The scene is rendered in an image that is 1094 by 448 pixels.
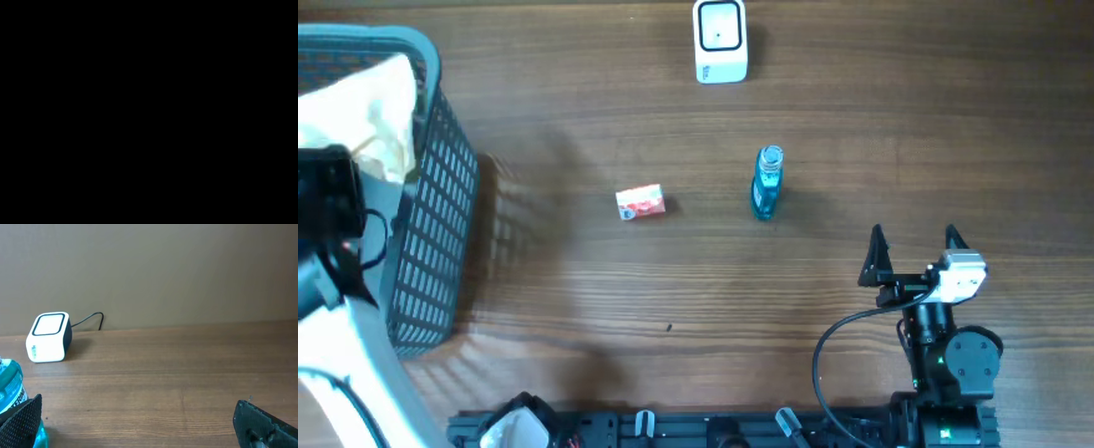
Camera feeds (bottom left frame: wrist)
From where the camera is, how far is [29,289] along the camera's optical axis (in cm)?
57.3

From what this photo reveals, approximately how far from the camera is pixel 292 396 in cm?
35.3

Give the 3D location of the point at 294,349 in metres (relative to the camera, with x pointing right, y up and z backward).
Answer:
(0.340, -0.031, -0.489)

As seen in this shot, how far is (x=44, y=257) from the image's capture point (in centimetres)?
53.5

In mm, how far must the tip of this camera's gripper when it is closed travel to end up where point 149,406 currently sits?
260

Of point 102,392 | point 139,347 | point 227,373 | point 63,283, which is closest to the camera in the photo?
point 102,392

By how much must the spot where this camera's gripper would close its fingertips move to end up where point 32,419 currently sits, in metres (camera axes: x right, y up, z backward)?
(-0.045, -0.002, 0.009)

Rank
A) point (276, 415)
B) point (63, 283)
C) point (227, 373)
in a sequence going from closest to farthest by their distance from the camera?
point (276, 415) < point (227, 373) < point (63, 283)

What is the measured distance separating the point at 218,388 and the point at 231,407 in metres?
0.047

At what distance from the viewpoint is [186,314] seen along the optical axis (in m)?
0.626

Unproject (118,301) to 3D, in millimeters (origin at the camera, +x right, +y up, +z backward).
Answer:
(-91, 103, -600)

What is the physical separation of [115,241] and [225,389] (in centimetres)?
44.3

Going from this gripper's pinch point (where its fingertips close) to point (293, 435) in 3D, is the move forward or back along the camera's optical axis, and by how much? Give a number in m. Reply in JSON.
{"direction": "back", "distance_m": 0.030}

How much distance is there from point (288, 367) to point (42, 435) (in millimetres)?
466

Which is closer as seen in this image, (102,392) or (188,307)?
(102,392)

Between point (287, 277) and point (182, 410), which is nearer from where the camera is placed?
point (182, 410)

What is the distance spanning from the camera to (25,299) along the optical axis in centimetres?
58.6

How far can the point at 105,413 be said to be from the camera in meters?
0.329

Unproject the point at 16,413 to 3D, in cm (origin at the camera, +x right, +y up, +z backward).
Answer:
(-5.1, -3.0, -7.4)

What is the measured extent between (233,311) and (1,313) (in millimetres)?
720

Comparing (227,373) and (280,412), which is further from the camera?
(227,373)

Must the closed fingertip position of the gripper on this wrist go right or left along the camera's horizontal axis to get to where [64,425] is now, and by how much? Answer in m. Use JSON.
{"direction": "left", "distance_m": 0.127}

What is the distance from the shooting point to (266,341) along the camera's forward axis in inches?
20.75

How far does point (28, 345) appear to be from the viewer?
0.455 m

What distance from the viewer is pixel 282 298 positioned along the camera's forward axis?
0.612m

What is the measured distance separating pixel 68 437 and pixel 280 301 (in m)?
0.655

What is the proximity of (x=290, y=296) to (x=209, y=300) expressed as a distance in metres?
0.237
